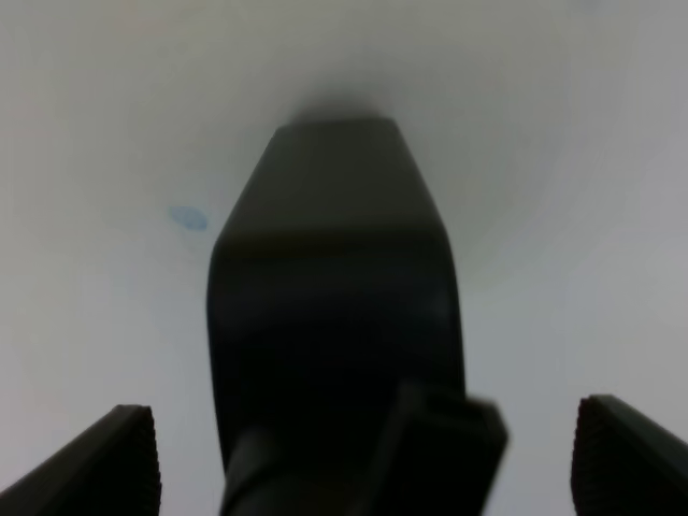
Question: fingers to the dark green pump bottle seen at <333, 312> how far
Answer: 4 centimetres

